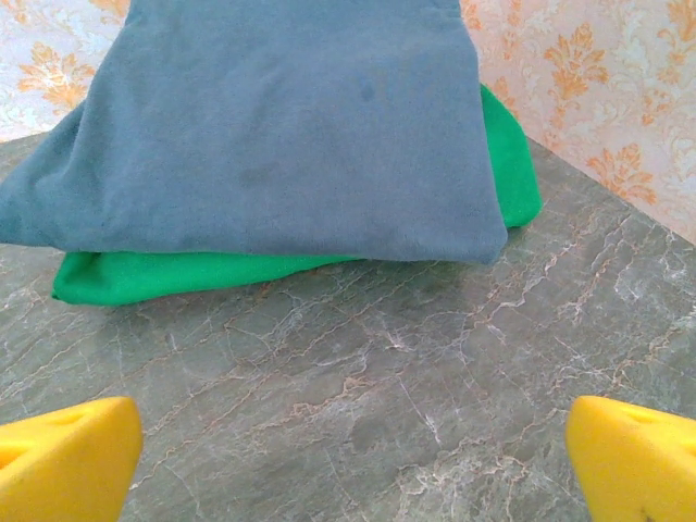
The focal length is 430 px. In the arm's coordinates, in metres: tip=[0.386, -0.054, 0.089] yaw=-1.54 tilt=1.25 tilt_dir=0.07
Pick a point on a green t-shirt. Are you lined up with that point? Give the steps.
Green t-shirt: pixel (163, 277)
Where the gripper would land if it went straight down: (375, 514)
Error right in the picture: about -0.091 m
Error up in the picture: about 0.089 m
Picture right, in the arm's axes = (cos(yaw), sin(yaw)) = (cos(-1.54), sin(-1.54)) = (0.031, -1.000)
Picture up, in the arm's axes = (-sin(yaw), cos(yaw)) = (1.000, 0.031)
Move = error right * picture right + error up * picture up = -0.091 * (0.031, -1.000) + 0.089 * (1.000, 0.031) = (0.086, 0.094) m
New position = tip + move = (0.386, -0.054) + (0.086, 0.094) = (0.472, 0.040) m
Distance to move = sqrt(0.086^2 + 0.094^2) = 0.127 m
Lined up (within 0.02 m)? 0.127 >= 0.02, so no
